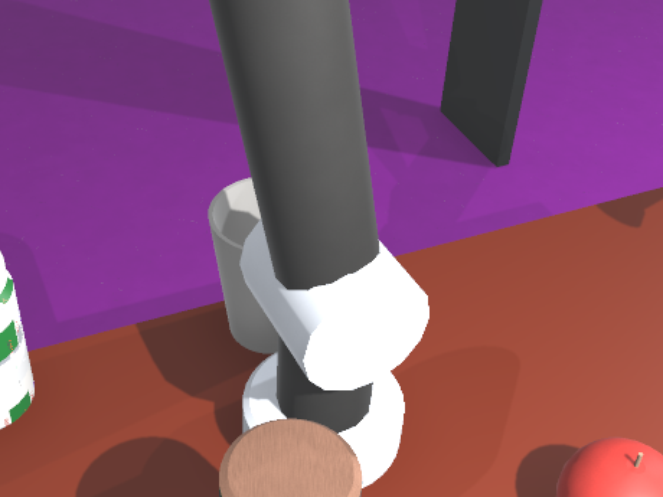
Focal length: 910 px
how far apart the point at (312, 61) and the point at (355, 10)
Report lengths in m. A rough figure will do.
2.41m.
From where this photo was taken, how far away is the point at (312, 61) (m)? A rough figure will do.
0.38m.
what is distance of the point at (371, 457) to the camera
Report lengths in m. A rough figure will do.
0.54m.
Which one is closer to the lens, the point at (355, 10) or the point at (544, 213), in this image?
The point at (544, 213).
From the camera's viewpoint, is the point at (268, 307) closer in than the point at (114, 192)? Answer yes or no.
Yes.
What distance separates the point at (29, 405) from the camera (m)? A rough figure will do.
0.59m.
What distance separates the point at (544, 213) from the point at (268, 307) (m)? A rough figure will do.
1.55m.
